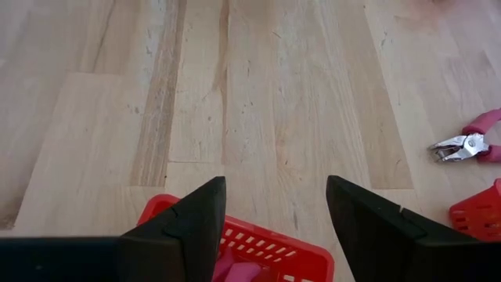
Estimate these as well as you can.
Q1. Would the pink handle at (488, 118) mostly fit inside a crop of the image's right half?
A1. yes

Q2. To move the red-handled pliers at (465, 146) off the picture by the shortest route, should it be slid left or right?
A2. right

